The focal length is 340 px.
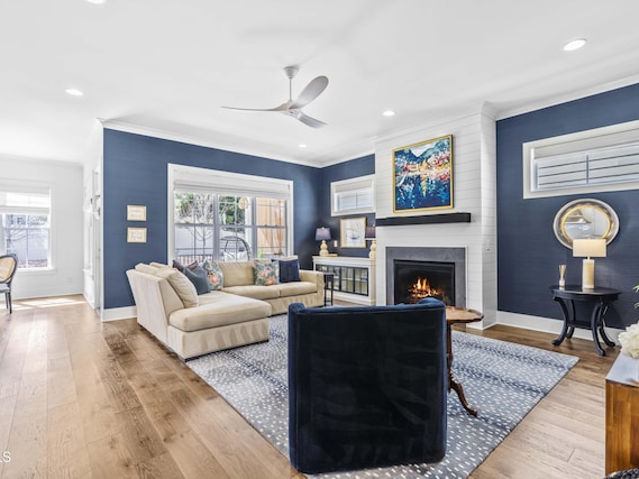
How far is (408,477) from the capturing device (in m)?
1.63

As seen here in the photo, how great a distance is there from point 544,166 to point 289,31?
3.37 m

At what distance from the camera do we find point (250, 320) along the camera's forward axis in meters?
3.75

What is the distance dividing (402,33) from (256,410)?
313 cm

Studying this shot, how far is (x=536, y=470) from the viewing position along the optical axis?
65.4 inches

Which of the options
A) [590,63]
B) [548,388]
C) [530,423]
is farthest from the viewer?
[590,63]

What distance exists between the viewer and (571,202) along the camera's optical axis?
3821 millimetres

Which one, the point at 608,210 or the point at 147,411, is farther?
the point at 608,210

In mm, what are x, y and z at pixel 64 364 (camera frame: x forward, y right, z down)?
(3317, -2417, 1186)

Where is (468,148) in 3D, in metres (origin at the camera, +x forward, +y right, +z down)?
(4.38, 1.98, -1.20)

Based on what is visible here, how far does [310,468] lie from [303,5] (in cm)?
296

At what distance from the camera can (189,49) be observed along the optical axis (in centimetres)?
308

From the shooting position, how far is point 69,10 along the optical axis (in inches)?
102

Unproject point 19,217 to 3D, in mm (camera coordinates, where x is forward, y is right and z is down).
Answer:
(7064, -6024, -453)

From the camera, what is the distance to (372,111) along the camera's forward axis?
14.8 ft

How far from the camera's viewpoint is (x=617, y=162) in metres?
3.53

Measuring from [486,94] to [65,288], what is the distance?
28.5 feet

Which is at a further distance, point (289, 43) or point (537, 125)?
point (537, 125)

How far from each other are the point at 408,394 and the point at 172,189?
16.4 feet

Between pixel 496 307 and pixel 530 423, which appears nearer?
pixel 530 423

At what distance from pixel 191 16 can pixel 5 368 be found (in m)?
3.51

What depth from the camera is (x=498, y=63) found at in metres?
3.24

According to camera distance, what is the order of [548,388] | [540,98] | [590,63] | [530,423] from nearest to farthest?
[530,423], [548,388], [590,63], [540,98]
